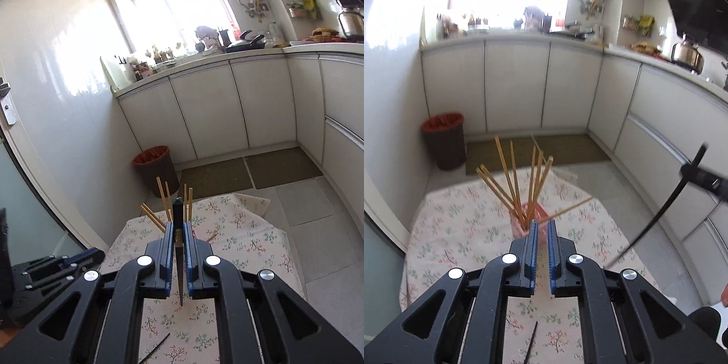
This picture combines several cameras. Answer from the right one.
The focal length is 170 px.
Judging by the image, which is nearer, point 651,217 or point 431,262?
point 431,262

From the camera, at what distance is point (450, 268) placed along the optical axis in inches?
13.22

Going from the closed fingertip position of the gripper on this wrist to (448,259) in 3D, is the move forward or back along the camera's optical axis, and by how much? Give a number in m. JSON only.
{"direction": "forward", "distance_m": 0.222}

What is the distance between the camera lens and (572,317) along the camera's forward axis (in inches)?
11.42

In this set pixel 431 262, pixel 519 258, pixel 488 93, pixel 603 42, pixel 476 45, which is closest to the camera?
pixel 519 258

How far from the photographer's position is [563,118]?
1271mm

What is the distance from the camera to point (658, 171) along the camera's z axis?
2.541 ft

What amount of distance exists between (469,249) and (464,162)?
780 millimetres

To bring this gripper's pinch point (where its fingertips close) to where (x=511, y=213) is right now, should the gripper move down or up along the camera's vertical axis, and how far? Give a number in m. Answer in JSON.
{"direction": "down", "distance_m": 0.033}

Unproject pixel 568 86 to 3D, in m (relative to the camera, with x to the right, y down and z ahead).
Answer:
(0.159, -0.676, 1.082)

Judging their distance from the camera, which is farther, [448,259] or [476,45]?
[476,45]

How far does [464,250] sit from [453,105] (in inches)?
37.51

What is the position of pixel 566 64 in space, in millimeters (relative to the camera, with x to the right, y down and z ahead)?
(138, -785, 960)

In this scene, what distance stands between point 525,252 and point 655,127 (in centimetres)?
93.1

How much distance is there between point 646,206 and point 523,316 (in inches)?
36.41

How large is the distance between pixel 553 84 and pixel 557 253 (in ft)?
3.906

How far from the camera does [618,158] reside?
111.4 cm

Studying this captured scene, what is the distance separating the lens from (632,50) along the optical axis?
958mm

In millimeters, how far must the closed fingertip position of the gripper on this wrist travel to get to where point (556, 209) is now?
386

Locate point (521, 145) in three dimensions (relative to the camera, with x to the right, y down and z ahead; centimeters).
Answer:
(-17.5, -26.0, 121.5)

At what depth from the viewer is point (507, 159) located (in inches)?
42.79

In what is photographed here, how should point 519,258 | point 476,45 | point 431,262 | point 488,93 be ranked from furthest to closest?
point 488,93, point 476,45, point 431,262, point 519,258

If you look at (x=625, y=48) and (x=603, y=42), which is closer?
(x=625, y=48)

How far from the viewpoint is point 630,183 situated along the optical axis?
1.056 metres

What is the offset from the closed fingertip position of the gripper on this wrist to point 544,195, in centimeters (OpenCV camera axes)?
(-0.4, 0.8, 41.4)

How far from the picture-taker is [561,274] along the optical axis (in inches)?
2.82

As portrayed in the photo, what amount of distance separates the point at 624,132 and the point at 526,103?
26.71 inches
